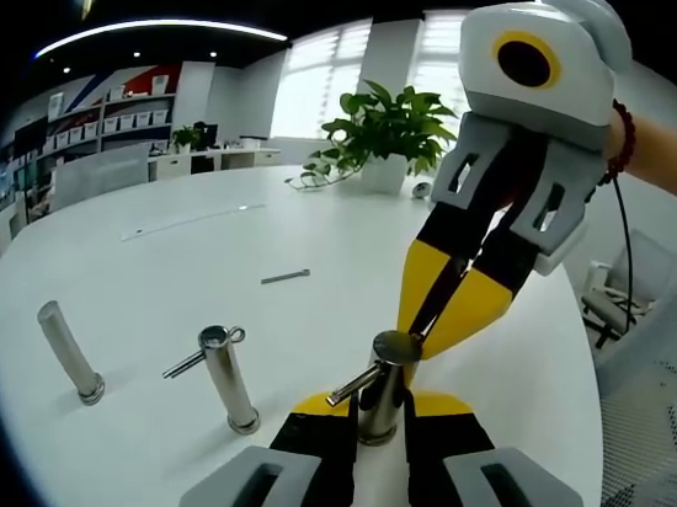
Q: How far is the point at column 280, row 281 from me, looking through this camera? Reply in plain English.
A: 252 mm, roughly.
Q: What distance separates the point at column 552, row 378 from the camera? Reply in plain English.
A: I'd estimate 144 mm.
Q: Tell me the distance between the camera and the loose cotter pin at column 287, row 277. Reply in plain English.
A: The loose cotter pin at column 287, row 277 sits about 257 mm away.
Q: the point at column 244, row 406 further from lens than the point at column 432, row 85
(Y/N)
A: N
